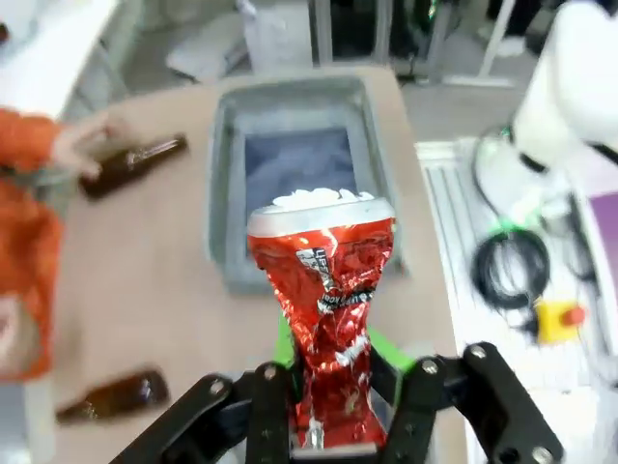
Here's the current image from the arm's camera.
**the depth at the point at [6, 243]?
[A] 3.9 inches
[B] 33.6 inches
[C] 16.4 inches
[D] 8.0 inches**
C

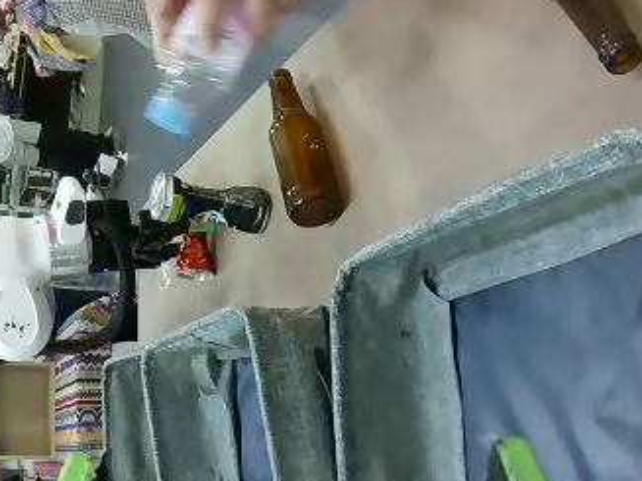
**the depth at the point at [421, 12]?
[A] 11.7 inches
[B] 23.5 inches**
B

